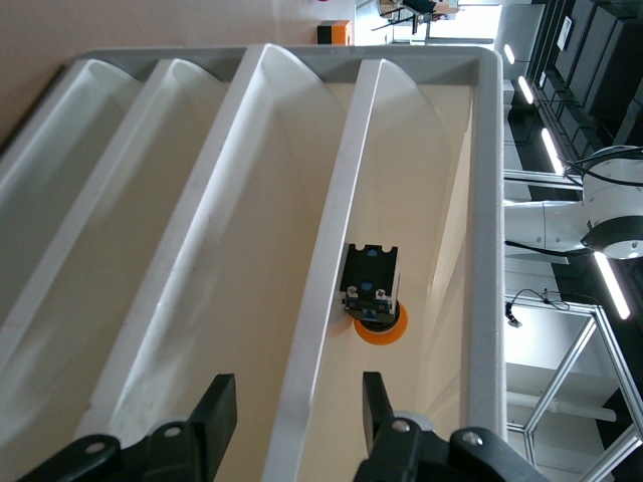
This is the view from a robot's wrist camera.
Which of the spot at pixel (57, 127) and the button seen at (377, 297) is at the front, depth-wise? The button seen at (377, 297).
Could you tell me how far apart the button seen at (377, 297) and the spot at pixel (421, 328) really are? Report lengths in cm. 15.4 cm.
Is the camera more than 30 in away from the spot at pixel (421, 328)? No.
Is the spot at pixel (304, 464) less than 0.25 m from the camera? Yes.
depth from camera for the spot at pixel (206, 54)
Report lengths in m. 0.254 m.
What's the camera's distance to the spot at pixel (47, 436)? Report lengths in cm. 17.8 cm.
